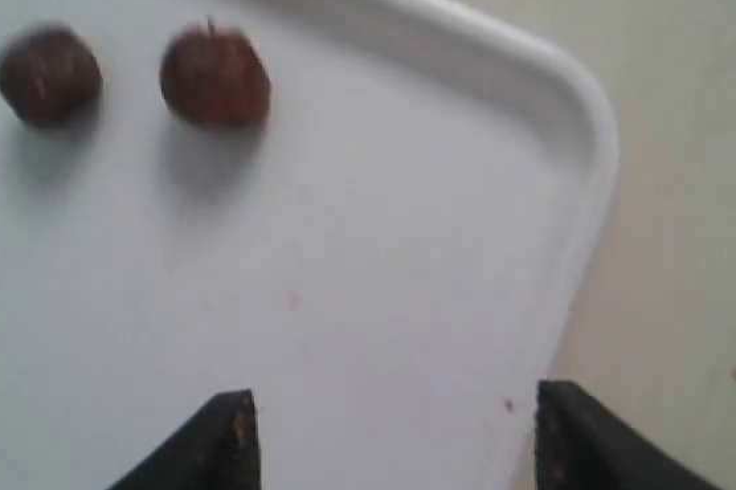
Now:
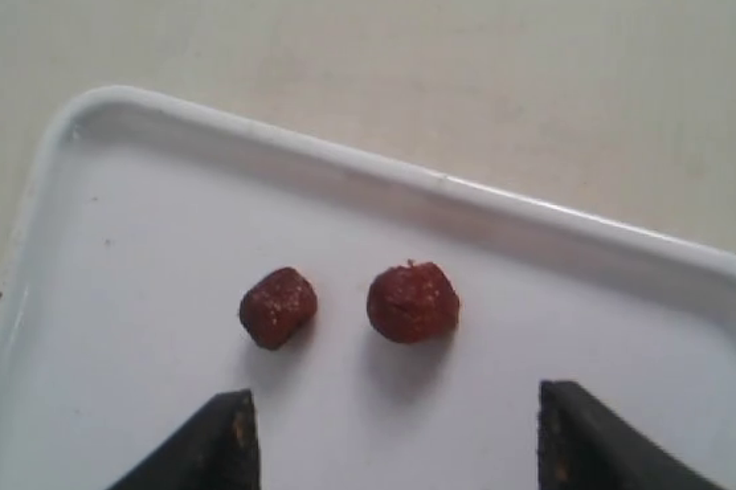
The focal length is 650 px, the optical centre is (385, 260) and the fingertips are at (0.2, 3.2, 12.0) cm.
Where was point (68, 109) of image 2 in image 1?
out of view
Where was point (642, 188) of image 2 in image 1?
out of view
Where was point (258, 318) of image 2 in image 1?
[21, 85]
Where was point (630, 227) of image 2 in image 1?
[453, 8]
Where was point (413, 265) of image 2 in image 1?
[215, 30]
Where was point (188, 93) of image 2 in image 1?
out of view
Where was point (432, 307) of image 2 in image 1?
[239, 85]
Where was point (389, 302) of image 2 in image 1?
[188, 74]
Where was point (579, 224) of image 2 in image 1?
[401, 0]
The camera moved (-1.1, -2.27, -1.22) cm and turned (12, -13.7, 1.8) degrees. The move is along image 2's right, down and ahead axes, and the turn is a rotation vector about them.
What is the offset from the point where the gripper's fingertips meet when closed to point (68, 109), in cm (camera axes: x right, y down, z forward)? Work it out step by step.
Same point in image 1: out of view, so can't triangulate
Depth ~ 23.7 cm
Right of the camera ~ -11.4 cm
Down from the camera ~ -5.4 cm
From the fingertips = (right, down, depth) - fingertips = (-11.4, -5.4, 23.7) - (0.2, 3.2, 12.0) = (-11.6, -8.6, 11.7) cm
Between the fingers? no
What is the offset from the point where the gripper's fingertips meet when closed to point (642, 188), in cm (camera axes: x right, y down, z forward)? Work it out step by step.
Same point in image 1: out of view, so can't triangulate
Depth ~ 20.3 cm
Right of the camera = (x - centre x) * depth / focal length = (642 - 385) * 20.3 / 650 = 8.0 cm
Down from the camera = (y - centre y) * depth / focal length = (188 - 260) * 20.3 / 650 = -2.2 cm
From the fingertips = (right, down, depth) - fingertips = (8.0, -2.2, 20.3) - (0.2, 3.2, 12.0) = (7.8, -5.4, 8.3) cm
Between the fingers? no
